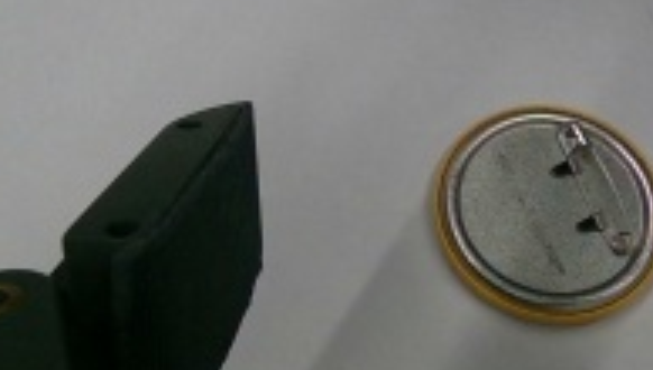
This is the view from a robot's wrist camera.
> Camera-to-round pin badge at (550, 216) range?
134 mm
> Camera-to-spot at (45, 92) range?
158 mm
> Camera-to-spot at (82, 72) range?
160 mm
